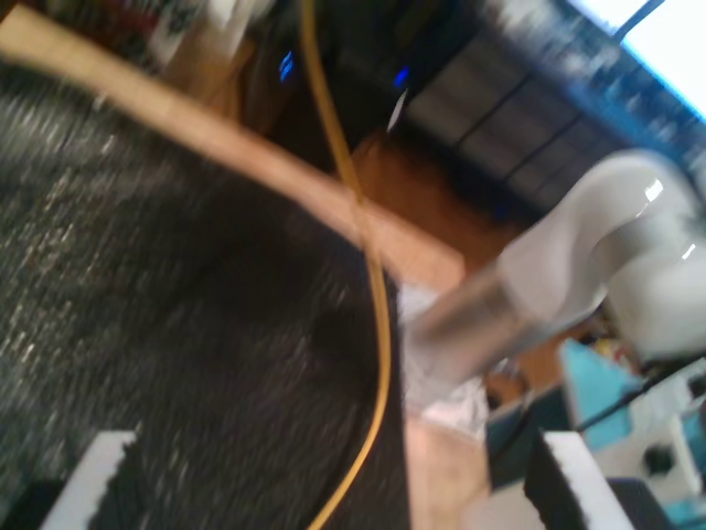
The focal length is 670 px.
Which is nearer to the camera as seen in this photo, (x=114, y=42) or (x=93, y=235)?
(x=93, y=235)

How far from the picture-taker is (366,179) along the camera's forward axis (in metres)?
2.436

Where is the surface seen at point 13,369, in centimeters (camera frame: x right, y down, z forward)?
(-19.7, 5.7, 39.2)

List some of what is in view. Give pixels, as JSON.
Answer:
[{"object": "cable", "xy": [377, 290]}]

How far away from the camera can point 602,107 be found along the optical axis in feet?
6.847

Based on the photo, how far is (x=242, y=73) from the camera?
7.264ft

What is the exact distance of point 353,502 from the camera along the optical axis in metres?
0.484

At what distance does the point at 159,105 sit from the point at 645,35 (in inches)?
75.71

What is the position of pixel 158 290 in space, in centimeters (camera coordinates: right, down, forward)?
(-14.1, 1.5, 48.6)

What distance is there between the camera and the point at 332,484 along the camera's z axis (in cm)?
48.2

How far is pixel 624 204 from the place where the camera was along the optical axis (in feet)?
1.819

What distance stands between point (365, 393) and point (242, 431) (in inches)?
5.18

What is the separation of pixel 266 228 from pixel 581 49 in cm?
180.1

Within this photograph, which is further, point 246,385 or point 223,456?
point 246,385

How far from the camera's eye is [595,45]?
2.089 metres

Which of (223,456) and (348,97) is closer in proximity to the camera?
(223,456)

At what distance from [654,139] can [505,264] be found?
188.1 cm

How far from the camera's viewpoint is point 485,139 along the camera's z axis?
271.5 centimetres
